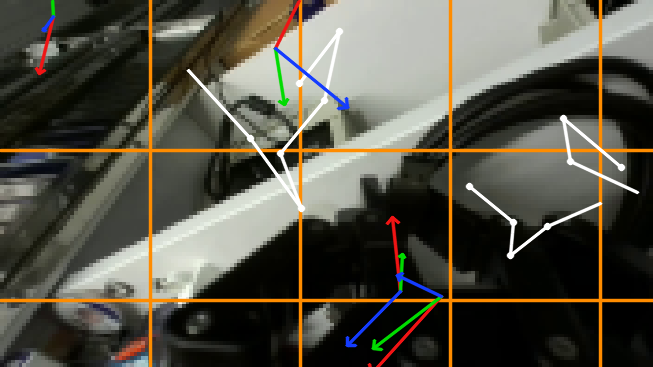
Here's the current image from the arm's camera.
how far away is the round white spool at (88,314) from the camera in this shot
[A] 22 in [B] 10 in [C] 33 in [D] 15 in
[B] 10 in
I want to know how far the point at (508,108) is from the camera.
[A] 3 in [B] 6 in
[B] 6 in
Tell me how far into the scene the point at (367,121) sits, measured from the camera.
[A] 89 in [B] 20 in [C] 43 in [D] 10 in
[B] 20 in
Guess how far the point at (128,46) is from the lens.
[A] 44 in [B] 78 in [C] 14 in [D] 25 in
[D] 25 in
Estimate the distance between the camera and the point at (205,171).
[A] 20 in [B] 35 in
[A] 20 in
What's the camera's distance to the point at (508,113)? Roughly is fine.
6 in
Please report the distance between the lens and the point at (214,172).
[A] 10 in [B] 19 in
[B] 19 in
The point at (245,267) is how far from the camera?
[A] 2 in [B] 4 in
[B] 4 in
